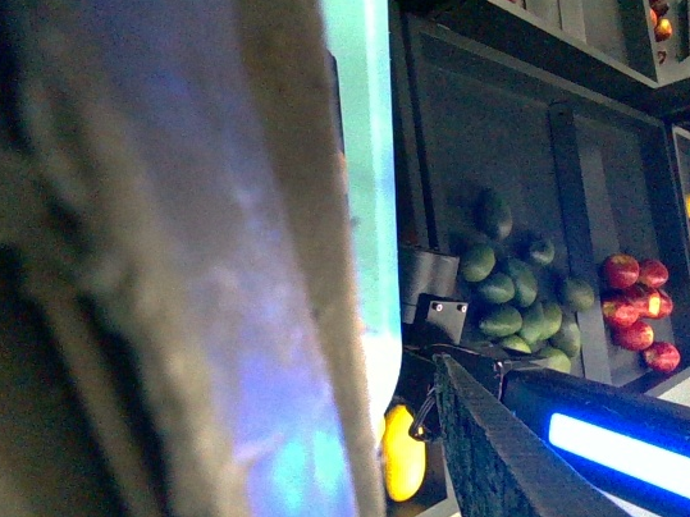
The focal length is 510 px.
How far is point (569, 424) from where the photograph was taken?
0.294 m

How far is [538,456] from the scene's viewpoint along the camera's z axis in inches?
2.84

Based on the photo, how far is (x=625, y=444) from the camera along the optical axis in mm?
272

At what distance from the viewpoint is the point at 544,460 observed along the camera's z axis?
0.235 feet

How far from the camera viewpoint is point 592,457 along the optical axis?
0.282 meters

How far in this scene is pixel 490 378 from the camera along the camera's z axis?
0.323 metres

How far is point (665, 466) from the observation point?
259 mm

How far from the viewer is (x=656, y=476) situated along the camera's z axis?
261 millimetres
